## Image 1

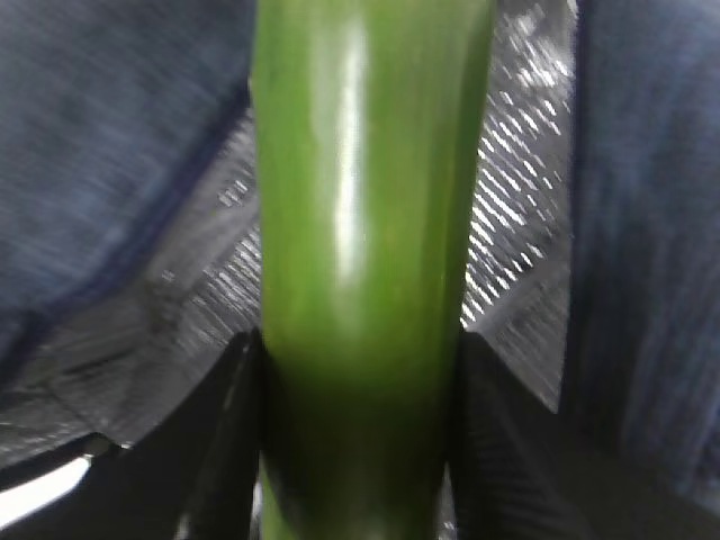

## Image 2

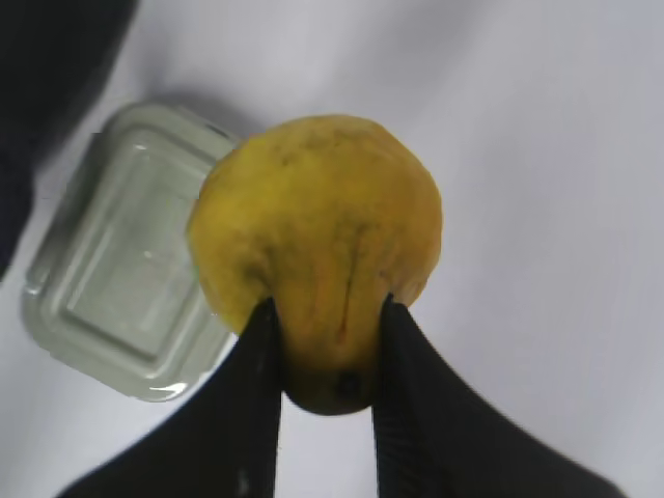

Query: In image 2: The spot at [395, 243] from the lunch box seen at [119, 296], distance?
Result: Measured point to point, the spot at [395, 243] and the lunch box seen at [119, 296] are 19.5 centimetres apart.
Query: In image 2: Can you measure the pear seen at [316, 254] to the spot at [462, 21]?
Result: The distance separating the pear seen at [316, 254] and the spot at [462, 21] is roughly 25.8 centimetres.
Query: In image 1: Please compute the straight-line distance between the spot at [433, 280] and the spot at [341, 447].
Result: The spot at [433, 280] and the spot at [341, 447] sit about 3.2 centimetres from each other.
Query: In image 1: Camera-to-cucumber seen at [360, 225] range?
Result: The cucumber seen at [360, 225] has a depth from the camera of 8.3 centimetres.
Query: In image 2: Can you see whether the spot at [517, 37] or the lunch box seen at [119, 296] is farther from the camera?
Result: Of the spot at [517, 37] and the lunch box seen at [119, 296], the one farther from the camera is the spot at [517, 37].
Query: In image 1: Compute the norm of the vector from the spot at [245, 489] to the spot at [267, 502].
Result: The distance of the spot at [245, 489] from the spot at [267, 502] is about 2.1 centimetres.
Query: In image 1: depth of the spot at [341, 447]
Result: Looking through the camera, the spot at [341, 447] is about 9.3 centimetres away.
